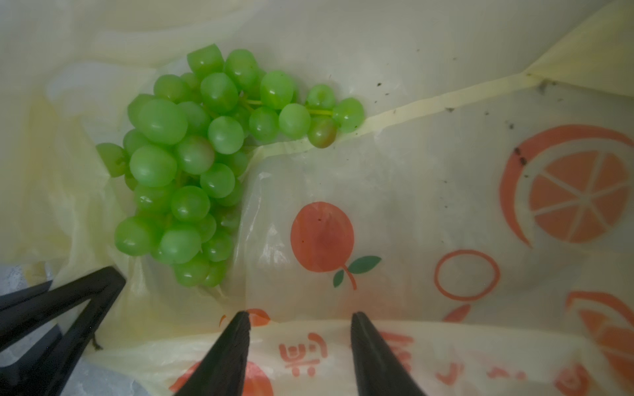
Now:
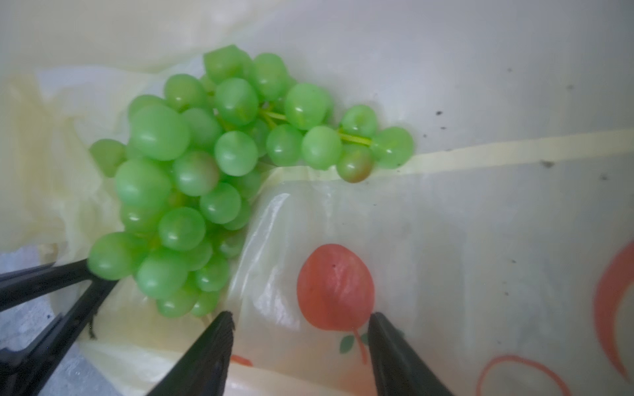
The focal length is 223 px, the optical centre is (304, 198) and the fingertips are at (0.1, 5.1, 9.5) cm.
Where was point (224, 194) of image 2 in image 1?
[220, 172]
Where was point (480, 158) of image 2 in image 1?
[410, 112]
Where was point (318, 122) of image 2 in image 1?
[289, 101]
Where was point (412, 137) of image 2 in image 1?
[362, 104]
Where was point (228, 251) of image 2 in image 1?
[229, 224]
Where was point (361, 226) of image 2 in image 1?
[335, 182]
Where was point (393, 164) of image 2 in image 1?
[351, 127]
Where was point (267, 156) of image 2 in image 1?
[249, 137]
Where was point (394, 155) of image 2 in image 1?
[351, 120]
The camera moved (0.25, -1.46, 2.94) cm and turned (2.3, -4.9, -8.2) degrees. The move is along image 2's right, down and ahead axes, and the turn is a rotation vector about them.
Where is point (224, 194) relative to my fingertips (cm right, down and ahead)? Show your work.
In image 1: (220, 172)
Lens distortion: small, but non-square pixels can throw off triangulation
Estimated depth ≈ 10.6 cm
Right of the camera = (x - centre x) · depth / focal length = (224 - 304) · 10.6 / 223 = -3.8 cm
Down from the camera = (y - centre y) · depth / focal length = (194 - 198) · 10.6 / 223 = -0.2 cm
Offset = (right, down, depth) - fingertips = (-3.8, -0.2, 10.6) - (0.1, 5.1, 9.5) = (-3.9, -5.3, 1.1) cm
Between the fingers? no
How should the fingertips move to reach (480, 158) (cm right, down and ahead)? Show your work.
In image 1: (410, 112)
Lens distortion: small
Corrected for the turn = (410, 112) rotated by (-2.3, 4.9, 8.2) degrees = (444, 136)
Parallax in x = 444 - 480 = -36 px
Pixels from centre = 444 - 304 = 140 px
Depth = (focal length · move right - pixels from centre · move ahead) / parallax = (223 · 0.25 - 140 · 2.94) / (-36) = (55.75 - 411.6) / (-36) = -355.85 / (-36) = 9.9 cm
Right of the camera = (x - centre x) · depth / focal length = (480 - 304) · 9.9 / 223 = 7.8 cm
Down from the camera = (y - centre y) · depth / focal length = (158 - 198) · 9.9 / 223 = -1.8 cm
Offset = (right, down, depth) - fingertips = (7.8, -1.8, 9.9) - (0.1, 5.1, 9.5) = (7.7, -6.9, 0.4) cm
Between the fingers? no
